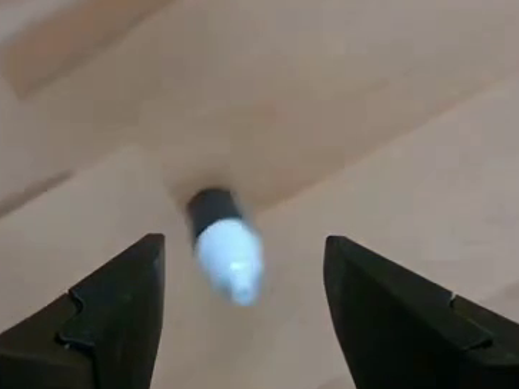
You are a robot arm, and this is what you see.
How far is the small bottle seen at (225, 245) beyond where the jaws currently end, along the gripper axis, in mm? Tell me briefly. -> The small bottle seen at (225, 245): 16 millimeters.
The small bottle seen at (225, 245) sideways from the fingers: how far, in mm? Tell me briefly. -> I'd say 6 millimeters left.
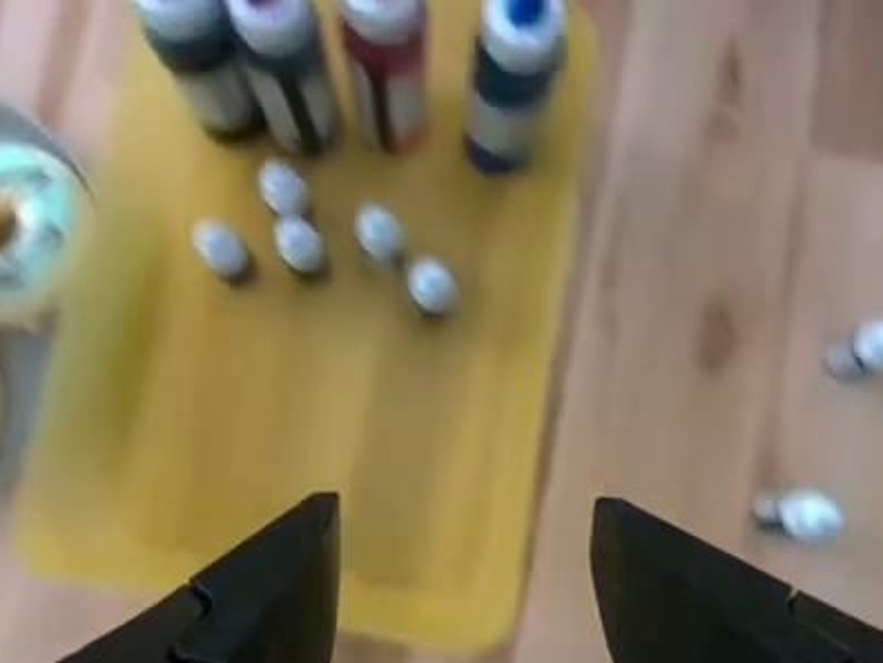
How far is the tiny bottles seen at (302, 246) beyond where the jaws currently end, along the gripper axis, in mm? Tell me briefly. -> The tiny bottles seen at (302, 246): 208 millimeters.
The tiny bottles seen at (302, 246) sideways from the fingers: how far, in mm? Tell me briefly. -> I'd say 57 millimeters left.
